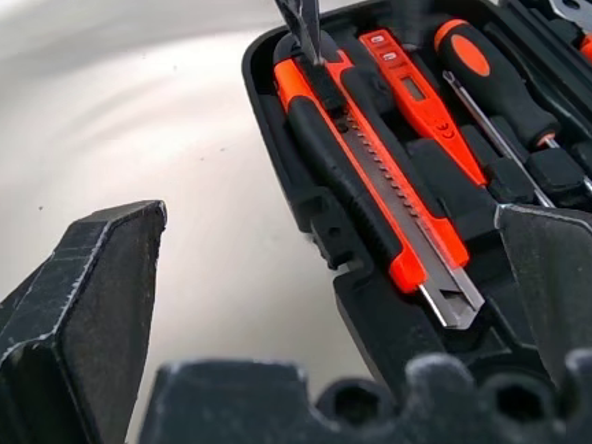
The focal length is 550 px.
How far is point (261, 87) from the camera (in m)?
0.26
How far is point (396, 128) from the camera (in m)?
0.25
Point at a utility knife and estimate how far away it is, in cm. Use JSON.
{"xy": [363, 166], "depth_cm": 22.4}
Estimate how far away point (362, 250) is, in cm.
20.4
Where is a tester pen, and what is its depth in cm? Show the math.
Location: (411, 104)
Edge pixels: (407, 118), (440, 99)
Apparent span = sqrt((440 - 407)^2 + (118 - 99)^2) = 38 px
True span: about 1.8 cm
Distance from the camera = focal length * true span / apparent span = 550 * 1.8 / 38 = 26.1 cm
